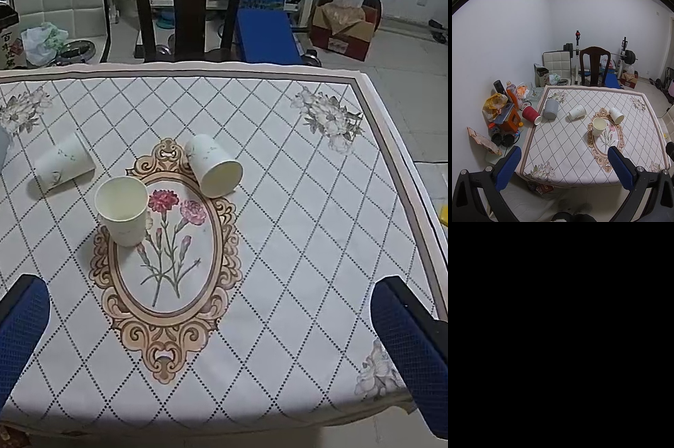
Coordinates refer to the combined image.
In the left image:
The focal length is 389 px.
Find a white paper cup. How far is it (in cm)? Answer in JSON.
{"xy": [214, 165], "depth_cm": 57.7}
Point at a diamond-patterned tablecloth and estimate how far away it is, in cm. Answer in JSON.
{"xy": [275, 192], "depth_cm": 63.5}
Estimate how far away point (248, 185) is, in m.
0.643
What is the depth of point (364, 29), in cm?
212.6
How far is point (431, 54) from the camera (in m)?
2.471
